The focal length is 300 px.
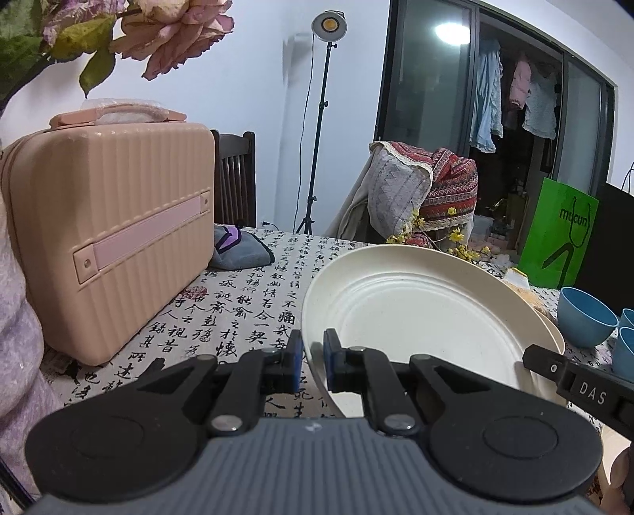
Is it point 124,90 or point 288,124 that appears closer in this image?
point 124,90

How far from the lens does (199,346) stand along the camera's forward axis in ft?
1.03

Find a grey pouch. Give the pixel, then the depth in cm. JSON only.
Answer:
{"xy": [242, 250], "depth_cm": 54.1}

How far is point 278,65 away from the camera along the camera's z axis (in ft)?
4.40

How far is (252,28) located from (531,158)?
4049 millimetres

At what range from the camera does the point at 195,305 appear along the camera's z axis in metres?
0.39

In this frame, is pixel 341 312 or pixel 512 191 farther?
pixel 512 191

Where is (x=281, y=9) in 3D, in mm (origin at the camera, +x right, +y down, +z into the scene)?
(-173, -1300, 1093)

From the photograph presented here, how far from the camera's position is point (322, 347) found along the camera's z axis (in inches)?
5.97

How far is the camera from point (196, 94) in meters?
0.65

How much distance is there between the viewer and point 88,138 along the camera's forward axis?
17.2 centimetres

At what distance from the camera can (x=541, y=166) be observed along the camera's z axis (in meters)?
2.98

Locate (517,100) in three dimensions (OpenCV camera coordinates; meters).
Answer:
(1.883, -1.521, 1.968)

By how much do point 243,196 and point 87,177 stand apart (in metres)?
0.91

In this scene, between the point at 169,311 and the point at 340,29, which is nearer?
the point at 169,311

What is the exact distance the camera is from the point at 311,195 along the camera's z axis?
1771 millimetres

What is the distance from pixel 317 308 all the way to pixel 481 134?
2.83 metres

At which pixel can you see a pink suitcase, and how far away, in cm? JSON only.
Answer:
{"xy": [107, 234], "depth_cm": 22.2}

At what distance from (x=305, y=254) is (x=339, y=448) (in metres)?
0.55
